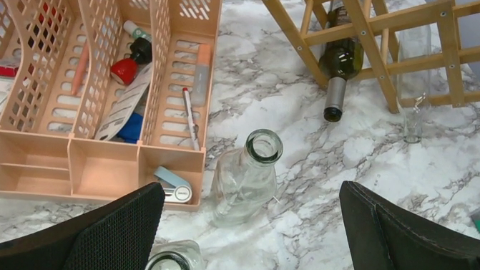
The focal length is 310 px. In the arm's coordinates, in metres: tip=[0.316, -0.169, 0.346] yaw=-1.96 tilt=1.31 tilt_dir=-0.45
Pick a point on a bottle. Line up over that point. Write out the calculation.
Bottle: pixel (243, 188)
Spot straight below the gripper: (205, 256)
Error right in the image ~ 0.019 m
Error up in the image ~ 0.043 m
Image right, in the arm's axes = (cos(yaw), sin(yaw)) = (cos(-1.96), sin(-1.96)) = (-0.379, -0.925)
Image up, in the arm's axes = (-sin(yaw), cos(yaw)) = (0.925, -0.379)
Move = error right * image right + error up * image up = 0.019 * (-0.379, -0.925) + 0.043 * (0.925, -0.379) = (0.033, -0.034) m
Target = tip + move = (0.316, -0.169) + (0.033, -0.034) = (0.349, -0.203) m
Distance to move = sqrt(0.033**2 + (-0.034)**2) = 0.047 m
Lined up before moving (within 0.02 m)? 0.047 >= 0.02, so no
